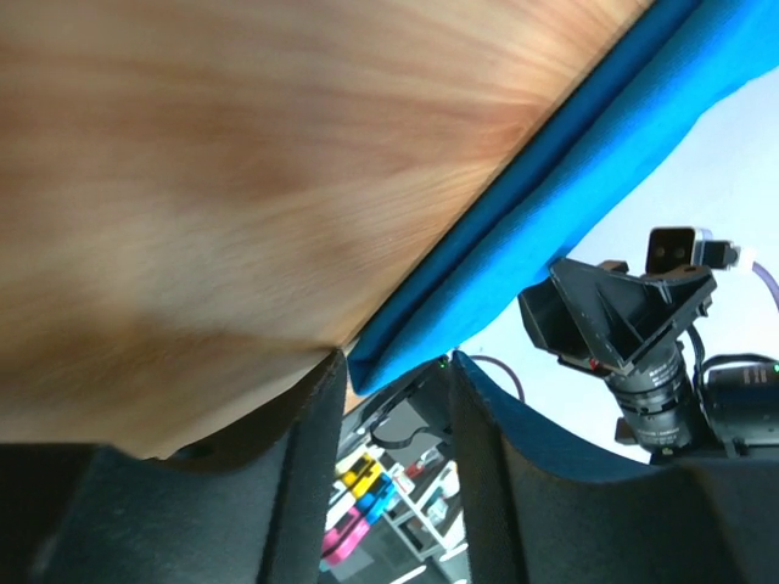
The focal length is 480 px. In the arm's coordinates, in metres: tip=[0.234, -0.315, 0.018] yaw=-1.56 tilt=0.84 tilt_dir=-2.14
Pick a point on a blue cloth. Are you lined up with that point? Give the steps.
Blue cloth: pixel (690, 51)
Where the gripper would land if lowered vertically: (376, 341)
Gap right in the picture ~ 0.080 m
Gap up in the picture ~ 0.071 m
Picture right, in the arm's axes = (cos(yaw), sin(yaw)) = (cos(-1.56), sin(-1.56)) = (0.011, -1.000)
Picture up, in the arm's axes = (-sin(yaw), cos(yaw)) = (1.000, 0.011)
Move = gap right * picture right + gap up * picture up = 0.080 * (0.011, -1.000) + 0.071 * (1.000, 0.011) = (0.072, -0.079) m
New position = tip + move = (0.234, -0.315) + (0.072, -0.079) = (0.306, -0.394) m
Distance to move = sqrt(0.072**2 + (-0.079)**2) = 0.107 m
Lined up (within 0.02 m)? 0.107 >= 0.02, so no
